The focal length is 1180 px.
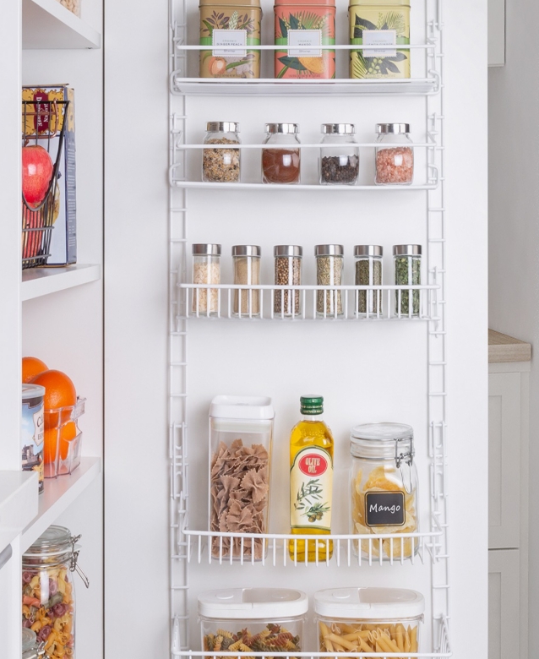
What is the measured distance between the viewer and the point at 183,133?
6.28 ft

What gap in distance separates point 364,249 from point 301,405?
258mm

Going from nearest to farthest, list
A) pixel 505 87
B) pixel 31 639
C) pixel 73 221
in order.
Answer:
pixel 31 639
pixel 73 221
pixel 505 87

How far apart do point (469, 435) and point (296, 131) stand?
0.56 metres

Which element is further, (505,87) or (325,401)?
(505,87)

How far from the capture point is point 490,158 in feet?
10.9

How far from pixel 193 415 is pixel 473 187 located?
0.58 meters

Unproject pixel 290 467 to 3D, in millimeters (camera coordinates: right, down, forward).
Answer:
(32, 215, 1825)

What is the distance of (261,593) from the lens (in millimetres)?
1877

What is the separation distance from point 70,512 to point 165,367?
0.93 feet

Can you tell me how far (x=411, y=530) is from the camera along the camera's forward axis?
1814mm

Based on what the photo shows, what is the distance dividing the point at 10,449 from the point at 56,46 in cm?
83

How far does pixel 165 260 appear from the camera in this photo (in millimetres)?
1927

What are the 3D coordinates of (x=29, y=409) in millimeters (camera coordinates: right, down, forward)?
(-312, 105, 1563)

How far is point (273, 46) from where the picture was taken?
1813 mm

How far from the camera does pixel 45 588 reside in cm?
173

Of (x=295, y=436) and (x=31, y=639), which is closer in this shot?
(x=31, y=639)

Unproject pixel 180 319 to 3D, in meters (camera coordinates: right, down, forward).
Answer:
(-0.14, -0.01, 1.91)

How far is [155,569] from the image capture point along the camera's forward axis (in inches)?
76.1

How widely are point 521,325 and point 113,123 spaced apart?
147 centimetres

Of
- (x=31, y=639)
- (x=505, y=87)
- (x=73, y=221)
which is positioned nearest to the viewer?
(x=31, y=639)

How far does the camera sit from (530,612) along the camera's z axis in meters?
2.94

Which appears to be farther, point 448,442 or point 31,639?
point 448,442
